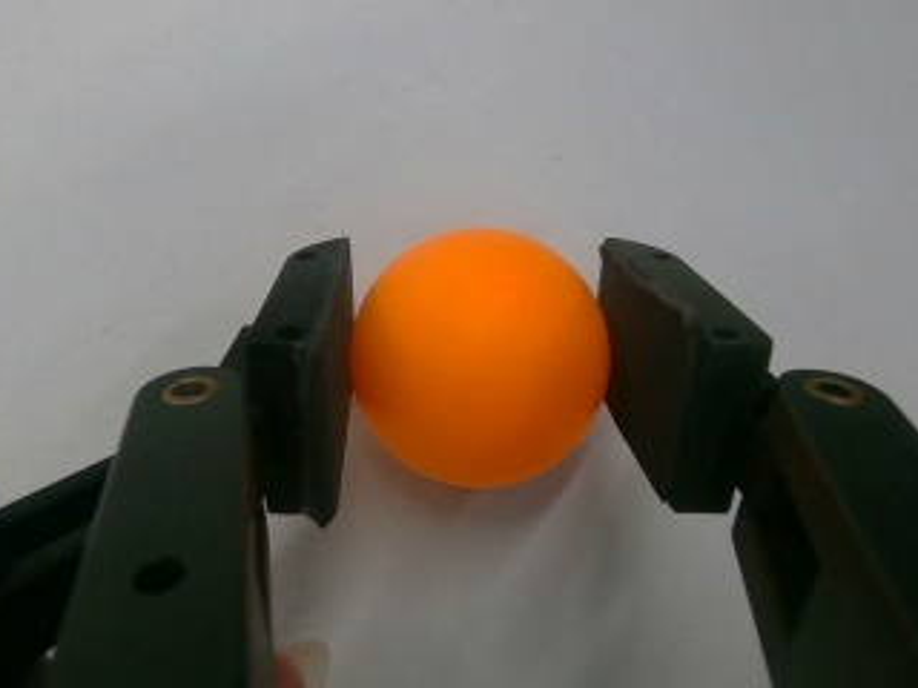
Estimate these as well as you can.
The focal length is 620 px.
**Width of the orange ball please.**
34 mm

